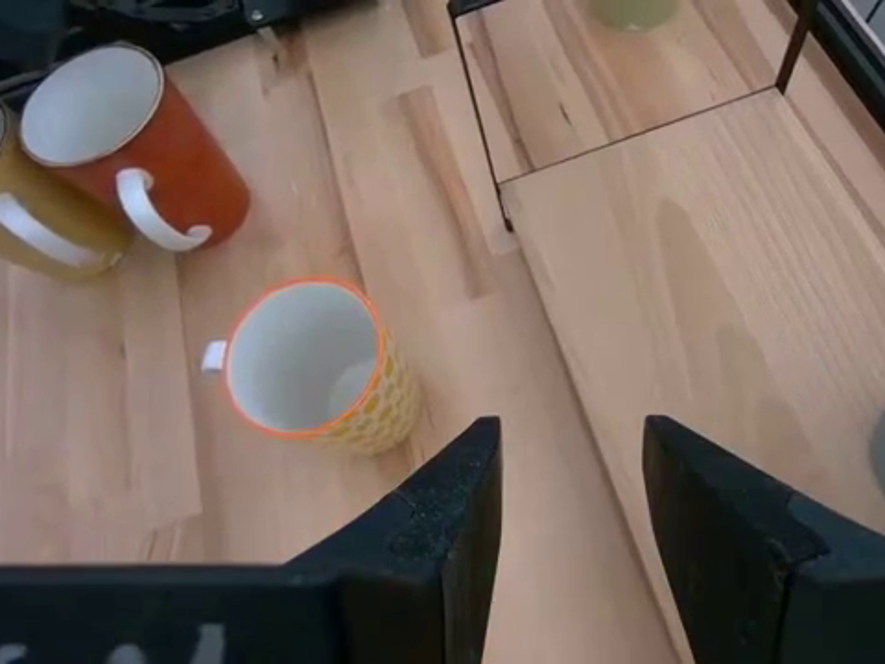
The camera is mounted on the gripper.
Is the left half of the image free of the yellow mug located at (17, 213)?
no

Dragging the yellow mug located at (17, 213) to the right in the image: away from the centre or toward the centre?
toward the centre

